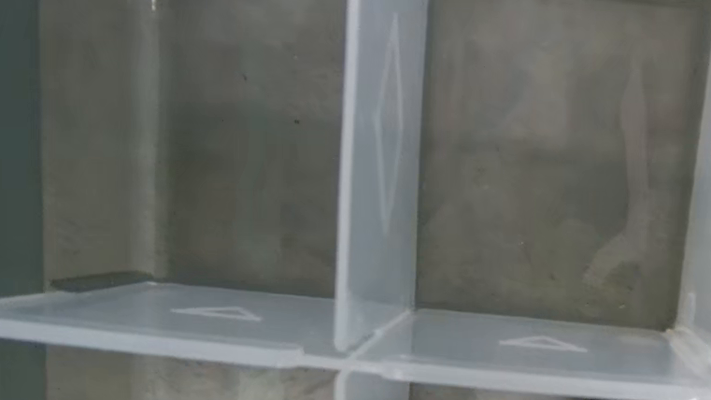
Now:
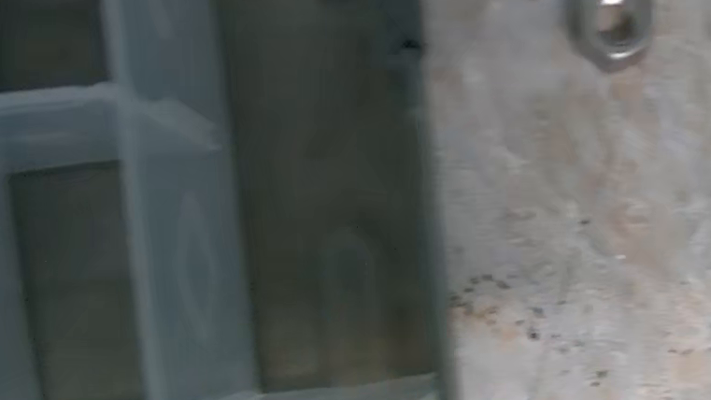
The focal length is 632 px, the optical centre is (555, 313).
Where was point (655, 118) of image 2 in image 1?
out of view
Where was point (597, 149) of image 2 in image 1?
out of view
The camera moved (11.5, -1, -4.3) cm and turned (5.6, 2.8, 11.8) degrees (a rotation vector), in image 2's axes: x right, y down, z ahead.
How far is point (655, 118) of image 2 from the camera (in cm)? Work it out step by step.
Match in image 1: out of view, so can't triangulate
Depth: about 20.6 cm
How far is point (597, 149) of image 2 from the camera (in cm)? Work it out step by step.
Match in image 1: out of view, so can't triangulate
Depth: about 20.5 cm
